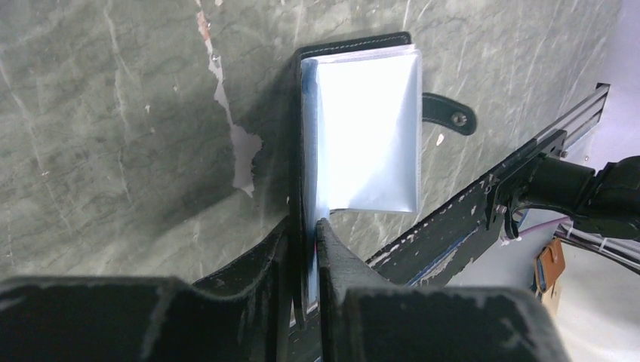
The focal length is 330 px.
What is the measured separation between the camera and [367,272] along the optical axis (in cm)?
8.4

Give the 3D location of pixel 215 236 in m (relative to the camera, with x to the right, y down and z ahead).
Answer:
(-0.054, 0.028, 0.169)

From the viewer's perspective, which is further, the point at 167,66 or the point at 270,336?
the point at 167,66

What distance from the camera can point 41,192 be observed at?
0.382ft

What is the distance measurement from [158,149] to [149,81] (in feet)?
0.091

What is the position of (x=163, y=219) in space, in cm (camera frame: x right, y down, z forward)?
(-7.1, 1.7, 14.8)

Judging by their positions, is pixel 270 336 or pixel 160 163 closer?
pixel 270 336

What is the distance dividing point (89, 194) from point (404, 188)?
0.149m

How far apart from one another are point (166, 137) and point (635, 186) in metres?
0.435

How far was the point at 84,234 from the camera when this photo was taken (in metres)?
0.130

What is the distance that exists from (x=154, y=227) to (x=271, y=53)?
97 mm

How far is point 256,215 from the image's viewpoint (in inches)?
7.12

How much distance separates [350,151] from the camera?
163 mm

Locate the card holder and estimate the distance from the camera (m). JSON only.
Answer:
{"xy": [370, 129], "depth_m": 0.162}

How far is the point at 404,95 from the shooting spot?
16.1cm

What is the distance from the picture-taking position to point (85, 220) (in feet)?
0.422

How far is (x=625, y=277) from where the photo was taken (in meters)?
0.839

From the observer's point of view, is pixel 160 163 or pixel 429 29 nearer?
pixel 160 163
